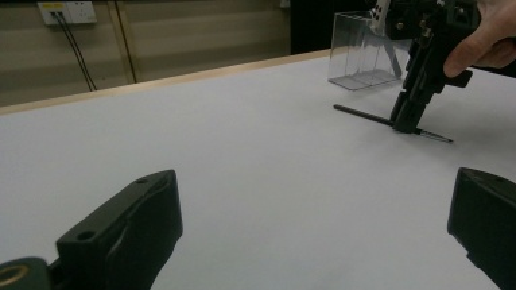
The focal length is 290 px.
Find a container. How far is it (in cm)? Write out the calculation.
Location: (364, 57)
Edge pixels: (330, 51), (395, 51)
Size in pixels = 395 - 330 = 65 px
Actual size ≈ 10.0 cm
Depth = focal length · actual size / size in pixels = 290 · 10.0 / 65 = 44.6 cm
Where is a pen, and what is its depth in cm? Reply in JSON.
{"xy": [364, 113], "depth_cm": 37.3}
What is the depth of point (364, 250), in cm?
20.3
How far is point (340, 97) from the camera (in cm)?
41.9
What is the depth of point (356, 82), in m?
0.440
